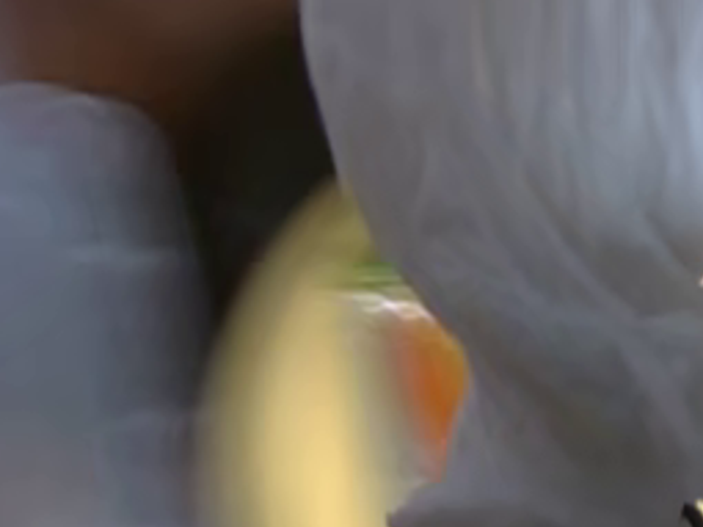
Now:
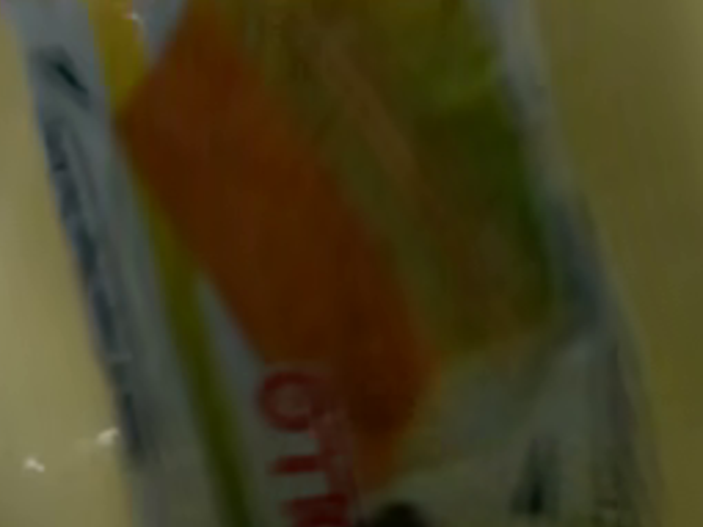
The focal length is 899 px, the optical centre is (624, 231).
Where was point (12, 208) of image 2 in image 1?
[343, 390]
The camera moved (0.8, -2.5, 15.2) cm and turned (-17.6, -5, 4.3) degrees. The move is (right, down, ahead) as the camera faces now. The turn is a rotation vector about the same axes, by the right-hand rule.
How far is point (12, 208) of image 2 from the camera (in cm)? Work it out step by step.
In image 1: (343, 390)
Lens distortion: too large to triangulate
Estimated depth ~ 8.6 cm
